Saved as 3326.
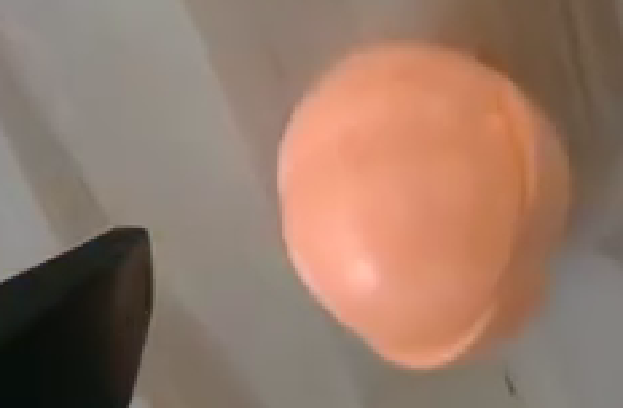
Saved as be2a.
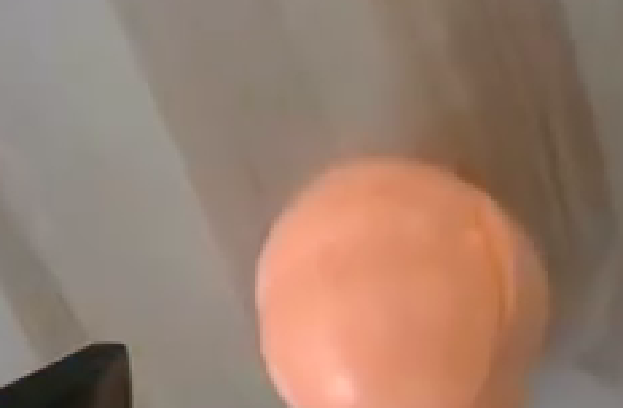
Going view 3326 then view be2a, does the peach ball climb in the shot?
no
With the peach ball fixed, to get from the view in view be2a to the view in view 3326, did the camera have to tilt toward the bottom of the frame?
yes
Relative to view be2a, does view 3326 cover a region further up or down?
down
